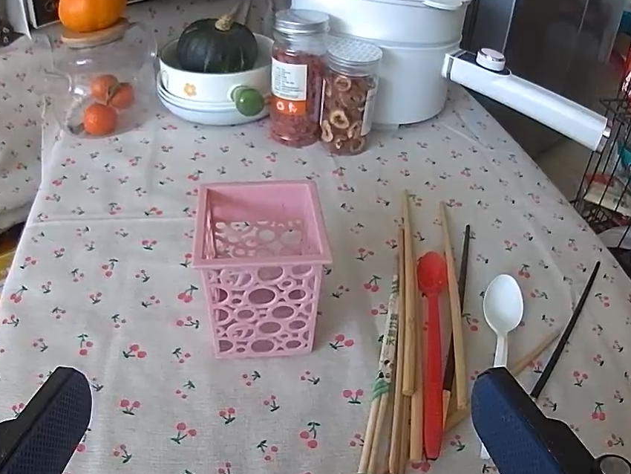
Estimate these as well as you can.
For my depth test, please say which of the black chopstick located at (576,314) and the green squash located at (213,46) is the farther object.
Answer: green squash
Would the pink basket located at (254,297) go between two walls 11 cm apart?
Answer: yes
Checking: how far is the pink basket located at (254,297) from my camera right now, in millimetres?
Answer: 274
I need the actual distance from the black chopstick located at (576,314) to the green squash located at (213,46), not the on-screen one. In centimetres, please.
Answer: 47.8
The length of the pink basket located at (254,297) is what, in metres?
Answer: 0.119
